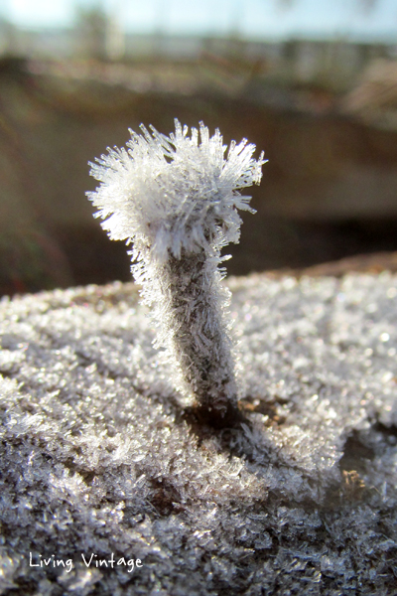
Give the depth of the frost-covered nail seen at (183, 245) relative to the camera. (Unit: millimeters) Answer: 50 mm
